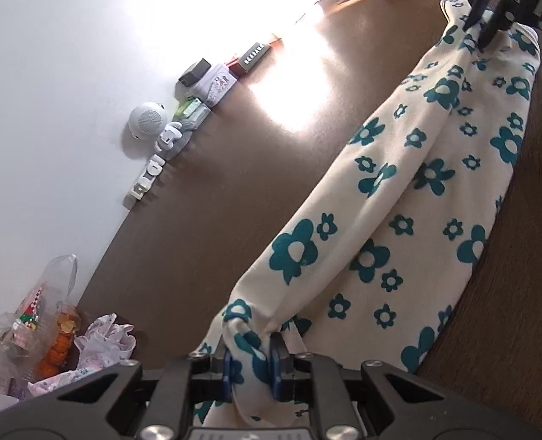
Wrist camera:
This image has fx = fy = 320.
farther item, the spot at pixel (24, 302) vs the spot at pixel (34, 157) ... spot at pixel (34, 157)
the spot at pixel (337, 208) z distance from camera (inches) ... 6.5
relative depth the spot at pixel (245, 76) wrt the spot at pixel (53, 346) (inches) ... 7.0
the spot at pixel (34, 157) distance from the spot at pixel (53, 346) (inches) ... 15.3
proximity winner the spot at pixel (469, 171) vs the spot at pixel (445, 317) ... spot at pixel (445, 317)
point-to-point distance the spot at pixel (245, 76)–the spot at pixel (469, 171) (inches) ... 22.4
